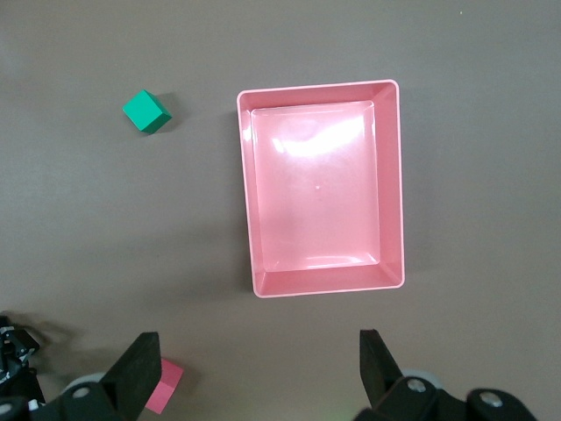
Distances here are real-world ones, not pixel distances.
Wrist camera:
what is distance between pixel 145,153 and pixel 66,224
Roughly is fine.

204 millimeters

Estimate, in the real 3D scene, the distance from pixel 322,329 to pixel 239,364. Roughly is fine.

178 millimeters

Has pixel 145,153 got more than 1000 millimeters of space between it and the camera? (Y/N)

N

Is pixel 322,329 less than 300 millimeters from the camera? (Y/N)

N

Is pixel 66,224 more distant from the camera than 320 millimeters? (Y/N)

Y

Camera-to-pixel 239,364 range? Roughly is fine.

670 millimeters

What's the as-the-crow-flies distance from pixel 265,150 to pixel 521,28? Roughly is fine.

489 millimeters

